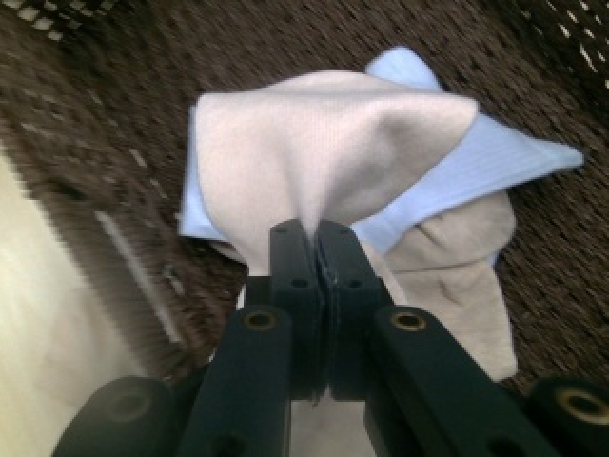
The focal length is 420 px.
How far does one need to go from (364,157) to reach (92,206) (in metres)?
0.119

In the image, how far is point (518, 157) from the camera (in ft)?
0.676

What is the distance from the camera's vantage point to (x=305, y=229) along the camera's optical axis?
119 millimetres

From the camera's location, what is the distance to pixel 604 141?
24.3 cm

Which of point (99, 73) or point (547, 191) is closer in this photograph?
point (547, 191)

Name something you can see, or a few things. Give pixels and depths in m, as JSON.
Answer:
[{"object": "light-blue sock", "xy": [480, 166], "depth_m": 0.209}]

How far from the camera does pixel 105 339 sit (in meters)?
0.251

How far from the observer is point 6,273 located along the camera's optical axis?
0.855ft

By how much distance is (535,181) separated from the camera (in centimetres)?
24.3

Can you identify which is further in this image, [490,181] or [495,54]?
[495,54]

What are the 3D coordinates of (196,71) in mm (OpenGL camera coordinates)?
(-70, 102, -262)

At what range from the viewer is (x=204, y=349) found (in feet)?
0.585

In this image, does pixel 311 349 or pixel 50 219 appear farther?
pixel 50 219

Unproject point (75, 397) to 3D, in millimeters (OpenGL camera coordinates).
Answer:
(-144, -106, -248)

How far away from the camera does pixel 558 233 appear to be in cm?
23.9

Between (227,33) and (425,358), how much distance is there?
0.846ft

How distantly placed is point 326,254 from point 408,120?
0.047 meters

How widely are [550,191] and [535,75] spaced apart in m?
0.069
